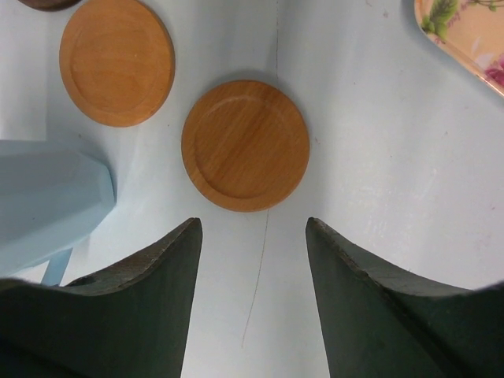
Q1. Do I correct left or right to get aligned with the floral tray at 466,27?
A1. Right.

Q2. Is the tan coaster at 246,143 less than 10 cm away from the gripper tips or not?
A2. Yes.

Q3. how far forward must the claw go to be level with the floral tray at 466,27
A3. 10.1 cm.

